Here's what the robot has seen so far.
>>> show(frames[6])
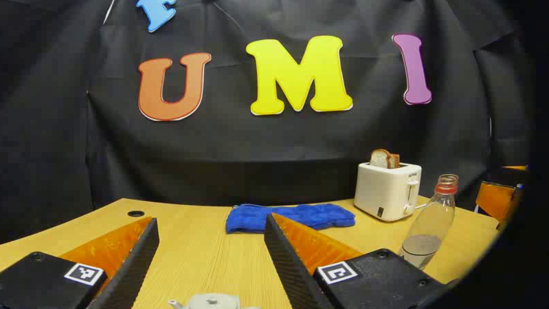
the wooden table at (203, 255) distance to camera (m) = 0.397
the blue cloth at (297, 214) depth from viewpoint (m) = 0.620
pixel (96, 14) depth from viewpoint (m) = 0.583
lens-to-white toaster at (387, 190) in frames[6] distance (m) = 0.533
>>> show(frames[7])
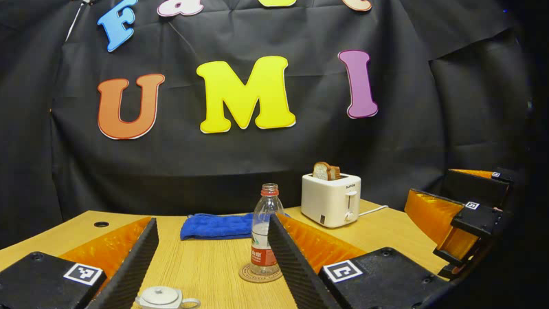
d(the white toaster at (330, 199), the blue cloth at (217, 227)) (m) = 0.338
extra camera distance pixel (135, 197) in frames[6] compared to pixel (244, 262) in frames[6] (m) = 0.348
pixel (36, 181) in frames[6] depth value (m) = 0.432
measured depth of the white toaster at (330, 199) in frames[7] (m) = 0.599
